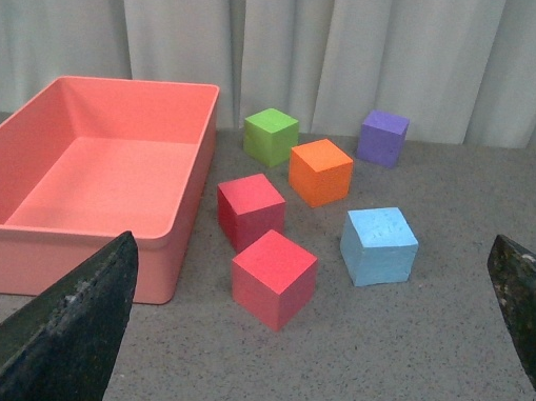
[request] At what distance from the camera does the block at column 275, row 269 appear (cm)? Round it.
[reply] Approximately 39 centimeters.
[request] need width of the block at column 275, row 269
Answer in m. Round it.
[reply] Close to 0.08 meters.
